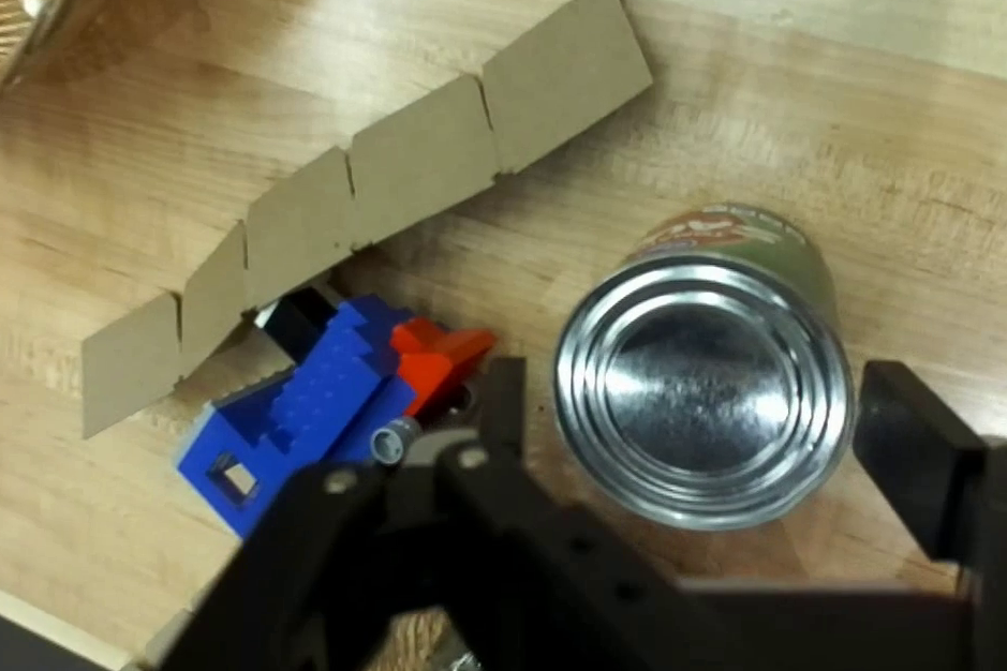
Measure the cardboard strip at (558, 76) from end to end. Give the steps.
Actual span ≈ 4.9 cm
Endpoints: (491, 123), (631, 27)
Span in pixels = √((631 − 491)² + (123 − 27)²) = 170 px
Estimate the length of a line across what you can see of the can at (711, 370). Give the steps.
Actual span ≈ 6.4 cm
Endpoints: (613, 272), (823, 481)
Span in pixels = √((823 − 613)² + (481 − 272)²) = 296 px
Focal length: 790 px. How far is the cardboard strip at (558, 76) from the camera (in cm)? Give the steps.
Distance = focal length × actual span / span in pixels = 790 × 4.9 / 170 = 22.8 cm
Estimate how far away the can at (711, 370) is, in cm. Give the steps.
Distance = focal length × actual span / span in pixels = 790 × 6.4 / 296 = 17.1 cm
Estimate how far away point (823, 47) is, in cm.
21.6
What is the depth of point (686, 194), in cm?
23.9
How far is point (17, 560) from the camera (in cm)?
39.4
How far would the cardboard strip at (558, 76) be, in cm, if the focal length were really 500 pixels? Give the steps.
Distance = focal length × actual span / span in pixels = 500 × 4.9 / 170 = 14.4 cm
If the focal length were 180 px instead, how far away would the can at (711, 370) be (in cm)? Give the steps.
Distance = focal length × actual span / span in pixels = 180 × 6.4 / 296 = 3.9 cm
